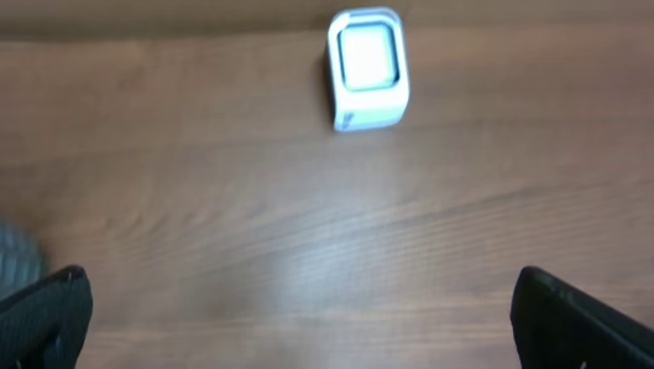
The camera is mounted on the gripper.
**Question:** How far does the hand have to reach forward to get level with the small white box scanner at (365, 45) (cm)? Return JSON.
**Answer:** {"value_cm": 41.8}

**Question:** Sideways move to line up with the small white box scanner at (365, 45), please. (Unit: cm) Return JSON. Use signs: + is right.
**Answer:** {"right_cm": 8.3}

